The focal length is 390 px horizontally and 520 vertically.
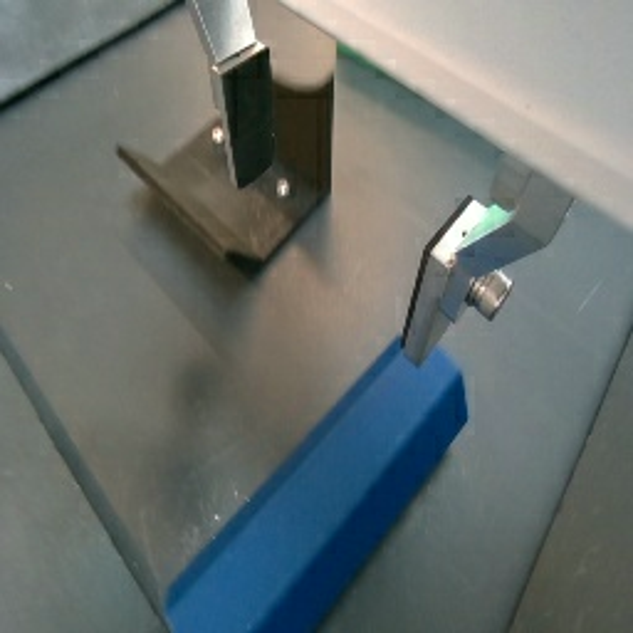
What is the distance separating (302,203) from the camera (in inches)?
11.50

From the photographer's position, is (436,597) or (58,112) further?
(58,112)

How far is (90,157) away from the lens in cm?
33.3

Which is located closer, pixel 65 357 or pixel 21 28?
pixel 65 357

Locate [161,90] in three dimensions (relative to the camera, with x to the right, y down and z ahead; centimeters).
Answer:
(-14.4, -16.6, 37.4)

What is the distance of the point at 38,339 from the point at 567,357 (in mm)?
343

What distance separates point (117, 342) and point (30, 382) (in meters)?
0.054

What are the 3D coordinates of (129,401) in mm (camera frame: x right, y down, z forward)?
(-110, 39, 234)

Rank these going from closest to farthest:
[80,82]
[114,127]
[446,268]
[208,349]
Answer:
[446,268]
[208,349]
[114,127]
[80,82]

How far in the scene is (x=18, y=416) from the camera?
213mm

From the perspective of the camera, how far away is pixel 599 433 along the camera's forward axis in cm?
20.7

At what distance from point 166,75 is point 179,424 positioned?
11.21 inches

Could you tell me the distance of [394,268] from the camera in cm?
27.4

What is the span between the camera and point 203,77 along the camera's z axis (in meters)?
0.380

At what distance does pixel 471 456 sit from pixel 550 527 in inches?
1.76

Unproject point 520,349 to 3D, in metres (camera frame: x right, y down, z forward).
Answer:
(0.134, 0.016, 0.243)

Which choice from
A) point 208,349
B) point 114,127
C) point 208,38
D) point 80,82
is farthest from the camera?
point 80,82

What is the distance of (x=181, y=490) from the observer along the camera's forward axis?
0.211m

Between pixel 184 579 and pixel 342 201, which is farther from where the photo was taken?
pixel 342 201

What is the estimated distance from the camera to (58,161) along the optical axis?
1.087ft

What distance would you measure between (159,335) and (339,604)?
163 millimetres

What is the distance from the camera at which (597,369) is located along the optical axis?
23.6cm

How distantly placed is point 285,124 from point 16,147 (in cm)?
24.9
